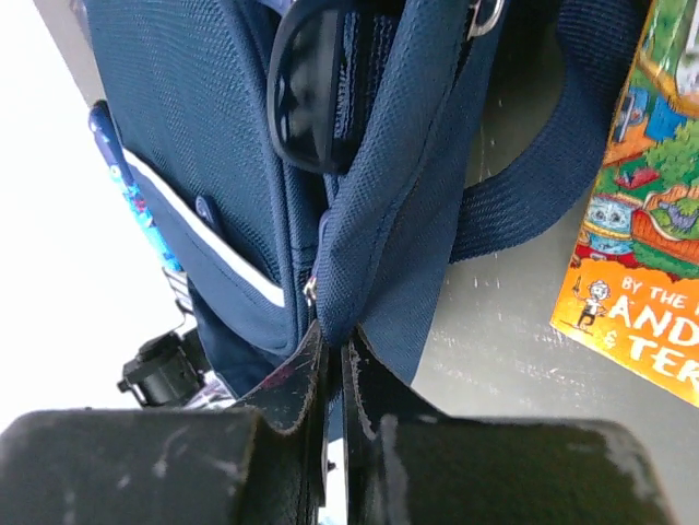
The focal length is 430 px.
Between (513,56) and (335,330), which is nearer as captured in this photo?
(335,330)

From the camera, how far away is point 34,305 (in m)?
0.70

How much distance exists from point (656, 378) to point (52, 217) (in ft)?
2.70

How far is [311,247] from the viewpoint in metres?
0.14

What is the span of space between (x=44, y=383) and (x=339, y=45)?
86.2 centimetres

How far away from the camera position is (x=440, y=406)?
11.55 inches

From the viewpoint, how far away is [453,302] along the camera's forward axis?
0.23 meters

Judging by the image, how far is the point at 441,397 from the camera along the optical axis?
0.940ft

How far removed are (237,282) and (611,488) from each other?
195 millimetres

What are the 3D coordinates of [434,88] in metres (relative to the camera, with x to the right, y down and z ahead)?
(0.018, -0.039, 0.092)

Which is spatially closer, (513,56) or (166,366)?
(513,56)

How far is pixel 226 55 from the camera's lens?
5.32 inches

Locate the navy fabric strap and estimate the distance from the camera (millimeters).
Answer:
(382,208), 107 millimeters

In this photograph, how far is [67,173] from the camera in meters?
0.70

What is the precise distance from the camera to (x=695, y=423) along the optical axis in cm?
15.8

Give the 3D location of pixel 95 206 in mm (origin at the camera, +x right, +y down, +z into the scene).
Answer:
(-440, -104, 735)

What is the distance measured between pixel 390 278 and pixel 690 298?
3.34 inches

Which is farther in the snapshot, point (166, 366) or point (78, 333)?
point (78, 333)
